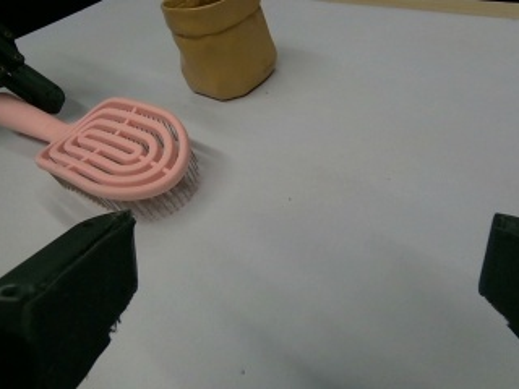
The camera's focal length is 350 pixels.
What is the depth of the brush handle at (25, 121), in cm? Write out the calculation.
Actual size ≈ 2.3 cm
Endpoints: (22, 132), (30, 105)
Apparent size = √((30 - 22)² + (132 - 105)²) = 28 px
Distance = focal length × actual size / apparent size = 350 × 2.3 / 28 = 28.7 cm
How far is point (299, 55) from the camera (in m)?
0.34
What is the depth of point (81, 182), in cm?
20.4
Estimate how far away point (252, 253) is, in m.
0.19
